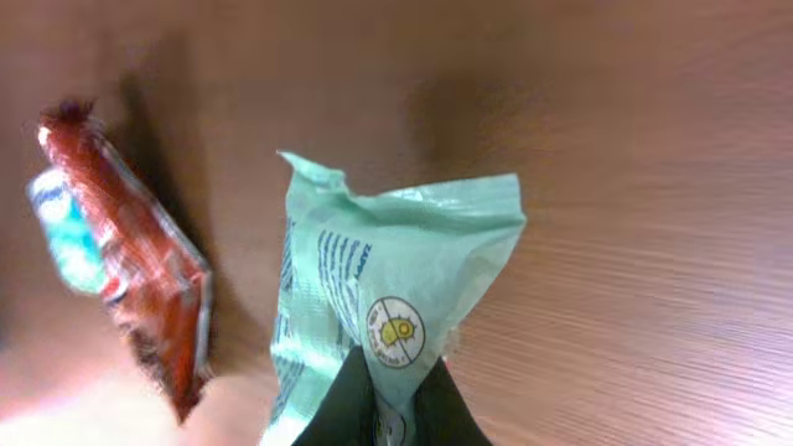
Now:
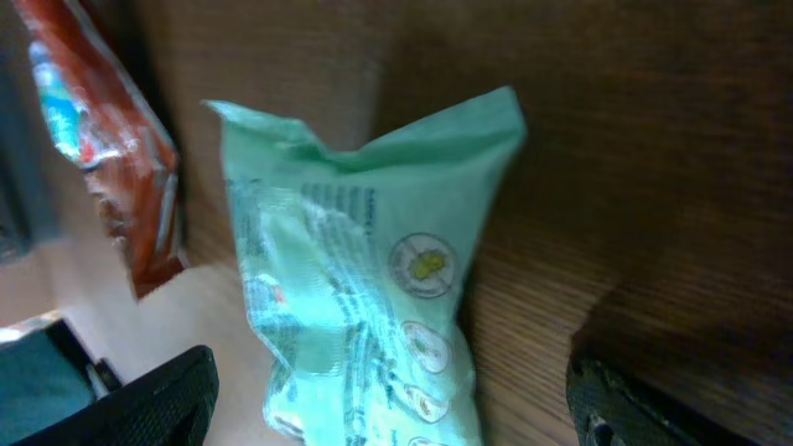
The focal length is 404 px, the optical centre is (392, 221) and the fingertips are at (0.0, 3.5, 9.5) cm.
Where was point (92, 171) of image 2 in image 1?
[118, 302]
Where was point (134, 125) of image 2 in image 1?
[163, 251]
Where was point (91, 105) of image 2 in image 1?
[122, 240]
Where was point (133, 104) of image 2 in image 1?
[164, 233]
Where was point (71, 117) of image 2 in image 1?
[91, 252]
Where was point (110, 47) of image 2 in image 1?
[141, 180]
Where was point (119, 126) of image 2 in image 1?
[148, 255]
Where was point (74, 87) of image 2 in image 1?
[107, 225]
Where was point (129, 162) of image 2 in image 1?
[155, 286]
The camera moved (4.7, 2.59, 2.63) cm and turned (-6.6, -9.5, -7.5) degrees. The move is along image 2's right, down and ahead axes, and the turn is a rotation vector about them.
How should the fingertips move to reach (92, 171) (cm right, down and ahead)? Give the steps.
In image 1: (118, 302)
Lens distortion: small
Without the rotation = (118, 302) rotated by (6.6, 9.5, 7.5) degrees = (205, 221)
Parallax in x = 205 − 92 = 113 px
Pixels from centre = 205 − 392 = -187 px
Depth = (focal length × move right − pixels from centre × move ahead) ÷ parallax = (404 × 4.7 − (-187) × 2.63) ÷ 113 = (1898.8 − (-491.81)) ÷ 113 = 2390.61 ÷ 113 = 21.2 cm
Right of the camera ≈ -16.0 cm
Down from the camera ≈ -2.7 cm
From the fingertips = (right, down, depth) − fingertips = (-16.0, -2.7, 21.2) − (0.0, 3.5, 9.5) = (-16.0, -6.2, 11.7) cm
Between the fingers? no
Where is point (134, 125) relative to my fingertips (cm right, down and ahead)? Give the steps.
In image 1: (163, 251)
Lens distortion: small
Without the rotation = (163, 251) rotated by (6.6, 9.5, 7.5) degrees = (245, 180)
Parallax in x = 245 − 134 = 111 px
Pixels from centre = 245 − 392 = -147 px
Depth = (focal length × move right − pixels from centre × move ahead) ÷ parallax = (404 × 4.7 − (-147) × 2.63) ÷ 111 = (1898.8 − (-386.61)) ÷ 111 = 2285.41 ÷ 111 = 20.6 cm
Right of the camera ≈ -13.4 cm
Down from the camera ≈ -4.9 cm
From the fingertips = (right, down, depth) − fingertips = (-13.4, -4.9, 20.6) − (0.0, 3.5, 9.5) = (-13.4, -8.4, 11.1) cm
Between the fingers? no
